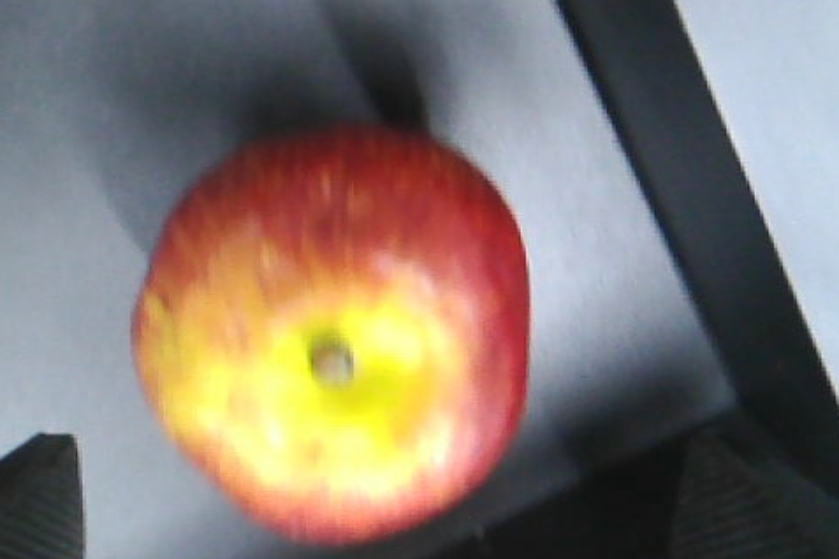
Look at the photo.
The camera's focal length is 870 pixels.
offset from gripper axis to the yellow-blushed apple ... Left 1 cm, then up 2 cm.
